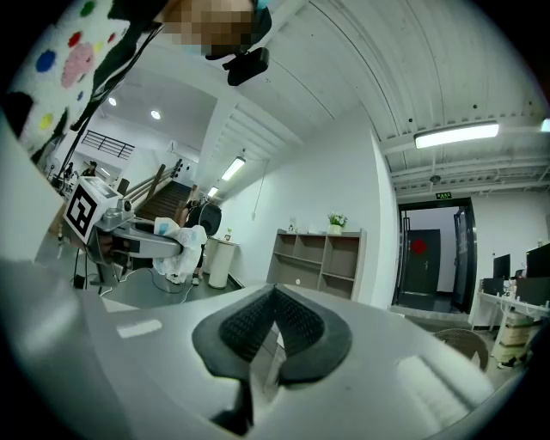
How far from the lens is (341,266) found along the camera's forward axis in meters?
0.888

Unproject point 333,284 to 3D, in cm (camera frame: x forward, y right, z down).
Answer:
(89.1, 45.4, 50.2)

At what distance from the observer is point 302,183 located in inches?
62.38

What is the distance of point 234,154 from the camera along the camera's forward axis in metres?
2.715

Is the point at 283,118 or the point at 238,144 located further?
the point at 238,144

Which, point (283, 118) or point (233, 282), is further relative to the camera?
point (233, 282)

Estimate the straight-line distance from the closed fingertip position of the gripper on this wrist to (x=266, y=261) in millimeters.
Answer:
1634

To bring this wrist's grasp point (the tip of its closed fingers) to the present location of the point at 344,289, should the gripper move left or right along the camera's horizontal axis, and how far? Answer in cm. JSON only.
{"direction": "right", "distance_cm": 51.6}

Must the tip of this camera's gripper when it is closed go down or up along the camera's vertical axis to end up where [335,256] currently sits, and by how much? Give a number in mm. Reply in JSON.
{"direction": "down", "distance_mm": 245}

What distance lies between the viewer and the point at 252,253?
2.008 metres

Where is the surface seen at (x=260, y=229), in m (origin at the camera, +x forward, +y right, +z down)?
(2.015, -0.212, 0.155)

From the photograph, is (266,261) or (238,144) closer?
(266,261)

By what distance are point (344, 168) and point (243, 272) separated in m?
2.054

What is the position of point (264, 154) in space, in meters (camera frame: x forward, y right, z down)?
(2.568, -0.213, -1.377)

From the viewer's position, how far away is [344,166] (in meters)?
1.147

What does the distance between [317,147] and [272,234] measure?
1315mm

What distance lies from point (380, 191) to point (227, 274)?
222.9cm

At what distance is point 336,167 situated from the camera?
4.007ft

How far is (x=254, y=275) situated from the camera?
1.770m

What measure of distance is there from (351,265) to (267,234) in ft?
3.955

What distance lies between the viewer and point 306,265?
3.752ft

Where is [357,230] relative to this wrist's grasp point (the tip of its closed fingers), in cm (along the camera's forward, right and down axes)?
(78.4, 63.9, 3.5)

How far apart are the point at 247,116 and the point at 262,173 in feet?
3.806

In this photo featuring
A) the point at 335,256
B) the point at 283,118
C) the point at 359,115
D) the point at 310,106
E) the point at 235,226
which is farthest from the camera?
the point at 235,226

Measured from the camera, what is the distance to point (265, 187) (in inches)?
91.51

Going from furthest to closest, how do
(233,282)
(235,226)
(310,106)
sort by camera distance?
1. (235,226)
2. (233,282)
3. (310,106)

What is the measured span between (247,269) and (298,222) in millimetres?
1167
